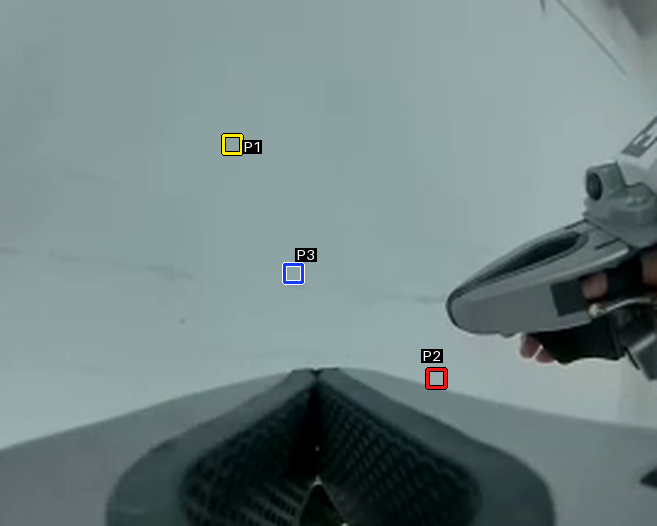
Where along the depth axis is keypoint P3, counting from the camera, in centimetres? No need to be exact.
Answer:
Roughly 58 cm.
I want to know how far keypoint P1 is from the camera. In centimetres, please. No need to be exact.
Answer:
Roughly 51 cm.
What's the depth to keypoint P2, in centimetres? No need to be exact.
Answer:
Roughly 75 cm.
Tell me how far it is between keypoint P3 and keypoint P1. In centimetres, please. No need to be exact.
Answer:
Roughly 22 cm.
